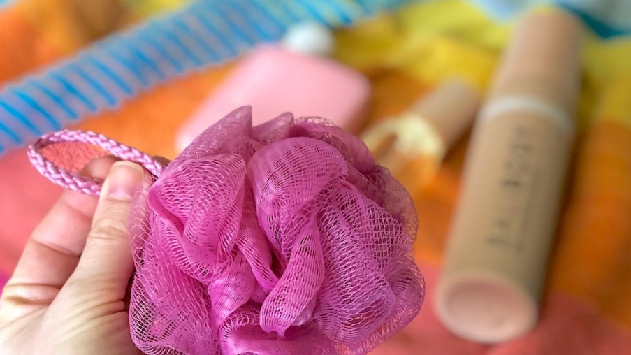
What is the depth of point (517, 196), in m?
0.53
